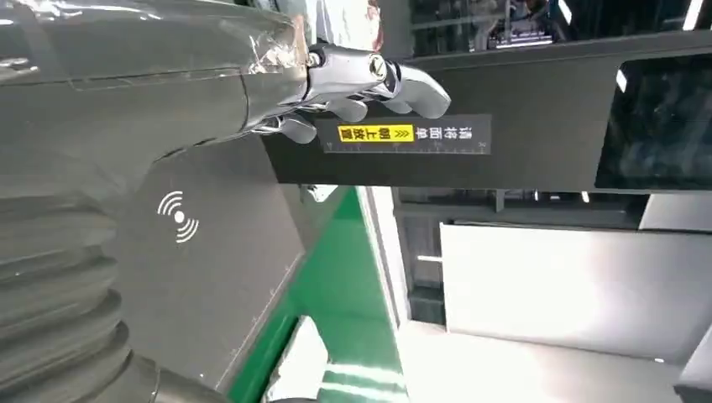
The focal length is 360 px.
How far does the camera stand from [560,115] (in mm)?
346

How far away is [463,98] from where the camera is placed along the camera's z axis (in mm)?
362

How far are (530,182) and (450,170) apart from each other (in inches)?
3.47

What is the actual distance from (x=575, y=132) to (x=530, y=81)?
0.233 feet

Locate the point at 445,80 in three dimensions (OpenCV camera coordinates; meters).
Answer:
(0.084, -0.122, 0.357)

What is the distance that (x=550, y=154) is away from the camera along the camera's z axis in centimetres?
37.3

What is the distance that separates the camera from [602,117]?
1.106 feet

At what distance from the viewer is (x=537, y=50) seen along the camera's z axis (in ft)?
1.121

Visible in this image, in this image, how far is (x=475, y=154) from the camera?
1.300 ft

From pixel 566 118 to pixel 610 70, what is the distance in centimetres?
5.3

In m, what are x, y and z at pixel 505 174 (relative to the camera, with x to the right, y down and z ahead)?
(0.162, -0.032, 0.401)

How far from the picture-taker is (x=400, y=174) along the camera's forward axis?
1.449 ft

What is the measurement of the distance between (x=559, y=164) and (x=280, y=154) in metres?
0.332

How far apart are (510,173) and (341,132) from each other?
0.198 meters

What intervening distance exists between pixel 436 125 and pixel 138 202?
29.6cm

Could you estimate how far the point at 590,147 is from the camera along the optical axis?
35.6 centimetres

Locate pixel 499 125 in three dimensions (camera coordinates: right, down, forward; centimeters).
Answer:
(14.2, -8.0, 36.9)

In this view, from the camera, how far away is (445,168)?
418 millimetres
